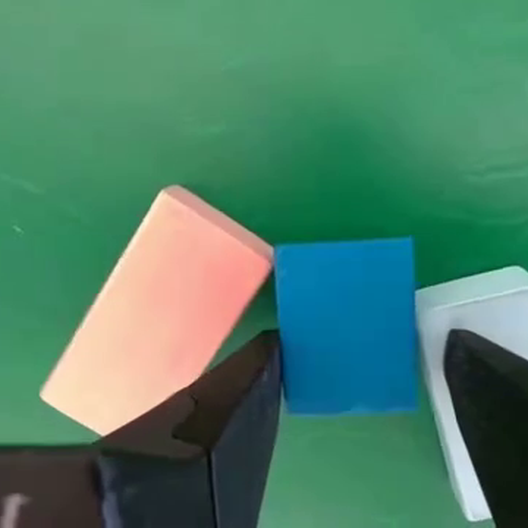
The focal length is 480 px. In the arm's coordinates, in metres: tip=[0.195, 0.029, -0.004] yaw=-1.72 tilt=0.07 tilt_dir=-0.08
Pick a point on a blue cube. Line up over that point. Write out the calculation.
Blue cube: pixel (346, 283)
Where the gripper would land: (362, 350)
Error right in the image ≈ -0.005 m
Error up in the image ≈ 0.019 m
Image right, in the arm's axes = (cos(yaw), sin(yaw)) = (cos(-1.72), sin(-1.72)) = (-0.149, -0.989)
Image up, in the arm's axes = (-sin(yaw), cos(yaw)) = (0.989, -0.149)
Move = error right × image right + error up × image up = -0.005 × (-0.149, -0.989) + 0.019 × (0.989, -0.149) = (0.020, 0.002) m
New position = tip + move = (0.195, 0.029) + (0.020, 0.002) = (0.215, 0.031) m
Distance to move = √(0.020² + 0.002²) = 0.02010 m
Lined up to begin with (within 0.02 m)? 0.02010 ≥ 0.02, so no
